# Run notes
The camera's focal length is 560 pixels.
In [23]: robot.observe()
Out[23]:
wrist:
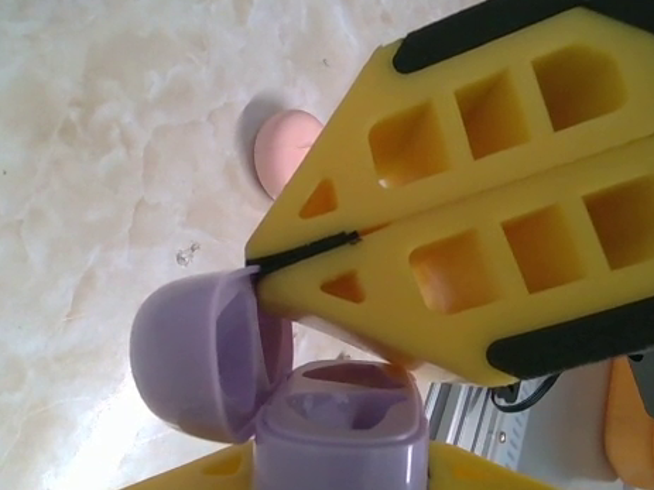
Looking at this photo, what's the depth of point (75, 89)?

Its depth is about 21.4 cm.

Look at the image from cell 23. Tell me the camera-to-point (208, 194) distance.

Depth: 25.7 cm.

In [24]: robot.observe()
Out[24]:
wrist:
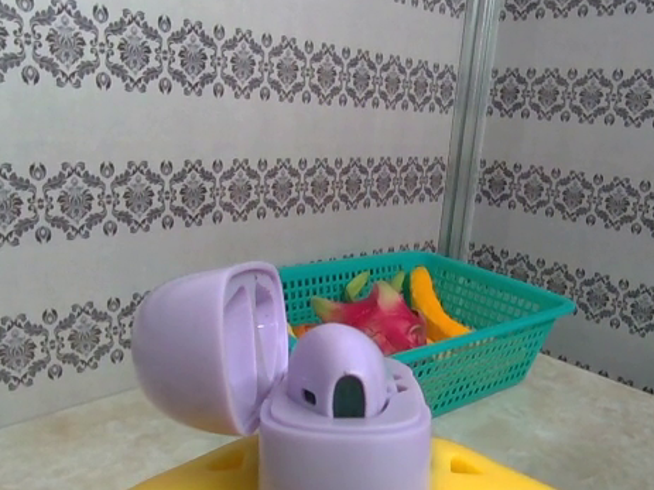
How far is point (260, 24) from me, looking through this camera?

Approximately 60.1 cm.

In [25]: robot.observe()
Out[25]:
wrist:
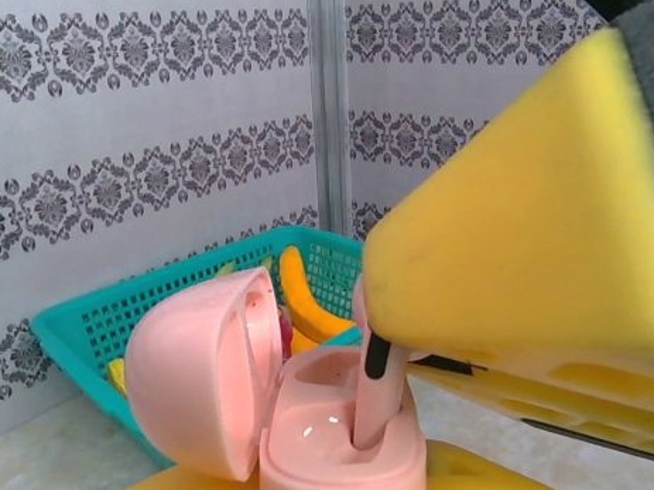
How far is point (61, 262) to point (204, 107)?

Just about 23.5 cm.

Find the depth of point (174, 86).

It's roughly 61.7 cm from the lens.

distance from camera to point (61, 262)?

That's 55.6 cm.

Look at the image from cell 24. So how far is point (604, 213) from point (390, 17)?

Around 38.5 cm, point to point.

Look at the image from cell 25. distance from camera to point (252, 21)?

Depth: 68.1 cm.

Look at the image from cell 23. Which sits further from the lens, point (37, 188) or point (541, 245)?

Looks like point (37, 188).

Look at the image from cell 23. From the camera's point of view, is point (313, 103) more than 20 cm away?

Yes

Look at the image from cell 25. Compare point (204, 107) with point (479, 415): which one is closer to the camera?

Looks like point (479, 415).

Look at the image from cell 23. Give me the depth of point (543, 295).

Close to 7.1 cm.

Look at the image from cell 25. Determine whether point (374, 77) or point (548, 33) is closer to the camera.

Looks like point (548, 33).

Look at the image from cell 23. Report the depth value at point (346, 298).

I'd say 8.1 cm.

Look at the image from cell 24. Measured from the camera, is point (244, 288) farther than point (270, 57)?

No

